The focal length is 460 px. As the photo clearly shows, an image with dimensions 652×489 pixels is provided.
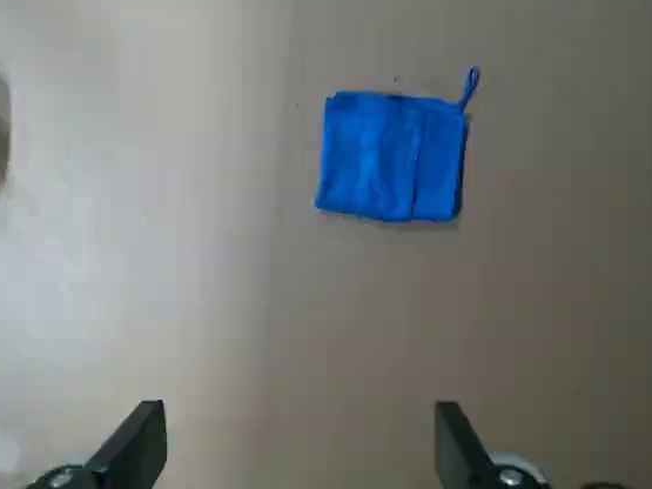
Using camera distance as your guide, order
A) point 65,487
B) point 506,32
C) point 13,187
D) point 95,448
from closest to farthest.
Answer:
1. point 65,487
2. point 506,32
3. point 13,187
4. point 95,448

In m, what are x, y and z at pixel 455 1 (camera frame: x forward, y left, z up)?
(0.533, -0.152, 0.286)

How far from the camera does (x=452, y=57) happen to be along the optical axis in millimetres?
544

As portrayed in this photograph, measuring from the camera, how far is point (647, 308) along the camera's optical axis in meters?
0.589

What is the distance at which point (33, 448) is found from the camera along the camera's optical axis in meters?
0.648

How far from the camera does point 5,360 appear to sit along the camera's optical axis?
62.6 centimetres

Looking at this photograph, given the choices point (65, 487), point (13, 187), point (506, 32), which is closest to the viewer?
point (65, 487)

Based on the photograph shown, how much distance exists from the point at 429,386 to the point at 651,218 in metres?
0.356

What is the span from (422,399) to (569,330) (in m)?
0.215

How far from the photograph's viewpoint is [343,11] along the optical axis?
21.21 inches

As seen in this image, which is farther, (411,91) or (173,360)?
(173,360)

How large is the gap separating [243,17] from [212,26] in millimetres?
40

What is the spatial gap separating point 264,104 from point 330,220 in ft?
0.541

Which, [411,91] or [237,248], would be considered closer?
[411,91]

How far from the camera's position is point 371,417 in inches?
24.64

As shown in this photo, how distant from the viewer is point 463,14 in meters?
0.535

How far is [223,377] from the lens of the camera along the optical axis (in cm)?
62.2

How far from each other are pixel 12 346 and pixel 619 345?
82.4cm

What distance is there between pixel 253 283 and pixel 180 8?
348 millimetres

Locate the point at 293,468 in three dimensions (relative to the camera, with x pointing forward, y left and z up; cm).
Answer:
(64.2, 4.7, -31.8)

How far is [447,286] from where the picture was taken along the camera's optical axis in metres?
0.592

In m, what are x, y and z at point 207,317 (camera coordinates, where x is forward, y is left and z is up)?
(0.608, 0.159, -0.098)

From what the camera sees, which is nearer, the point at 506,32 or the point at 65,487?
the point at 65,487
